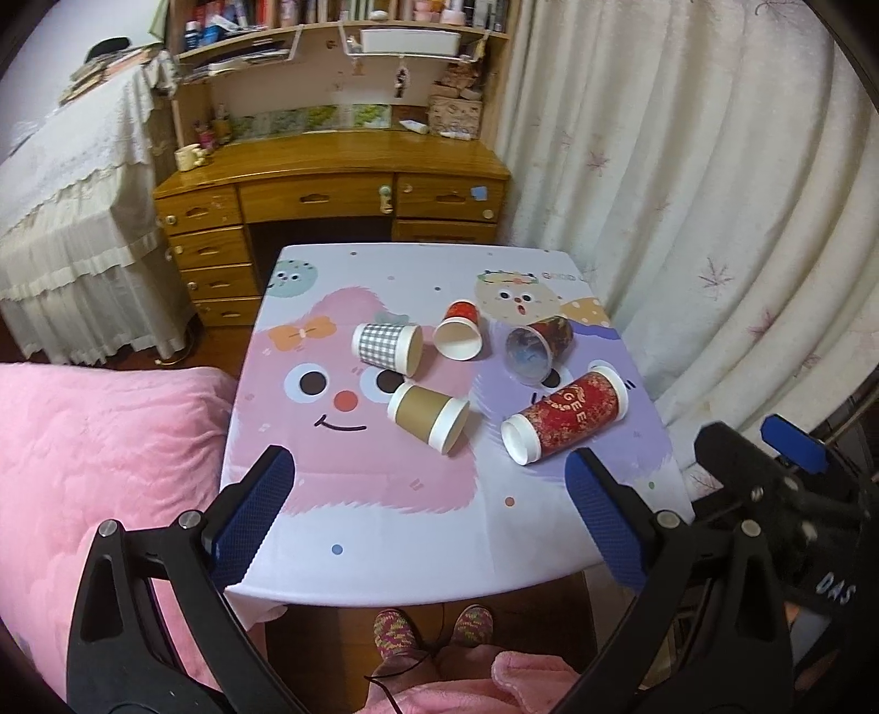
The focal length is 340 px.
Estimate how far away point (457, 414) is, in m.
0.436
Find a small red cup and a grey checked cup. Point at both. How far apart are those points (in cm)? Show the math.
Small red cup: at (459, 336), depth ≈ 57.7 cm
Grey checked cup: at (388, 347), depth ≈ 51.7 cm
Gap in the image plane ≈ 11.6 cm
Depth gap = 57.7 − 51.7 = 6.0 cm
Straight-line distance = √(gap in the image plane² + depth gap²) = √(11.6² + 6.0²) = 13.1 cm
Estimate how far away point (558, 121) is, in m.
0.803
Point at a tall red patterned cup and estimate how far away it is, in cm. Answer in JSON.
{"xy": [566, 423], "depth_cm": 44.0}
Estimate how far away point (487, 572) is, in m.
0.364
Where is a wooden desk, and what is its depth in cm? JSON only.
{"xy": [330, 182], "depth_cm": 111.5}
